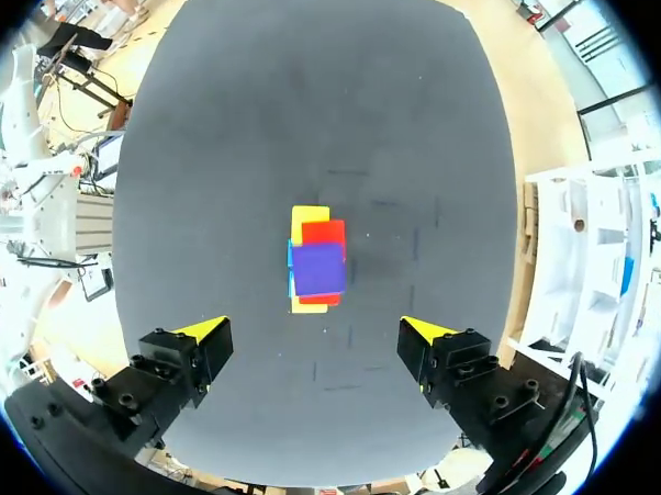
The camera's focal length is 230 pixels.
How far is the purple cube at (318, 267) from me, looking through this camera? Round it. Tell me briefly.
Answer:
Roughly 6 inches.
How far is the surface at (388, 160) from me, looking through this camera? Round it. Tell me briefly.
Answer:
Roughly 11 inches.
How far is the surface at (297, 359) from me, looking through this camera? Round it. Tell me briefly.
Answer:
Roughly 11 inches.
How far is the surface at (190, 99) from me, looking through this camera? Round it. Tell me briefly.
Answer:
Roughly 10 inches.
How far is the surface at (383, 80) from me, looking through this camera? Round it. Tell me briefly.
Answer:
Roughly 11 inches.
